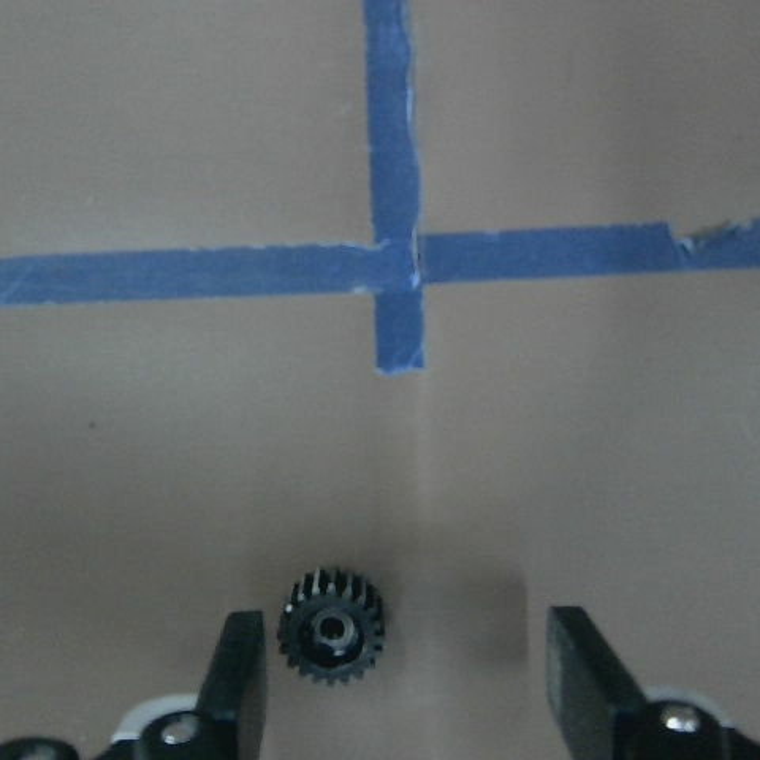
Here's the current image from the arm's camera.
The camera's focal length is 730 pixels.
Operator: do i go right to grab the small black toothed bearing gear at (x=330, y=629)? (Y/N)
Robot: N
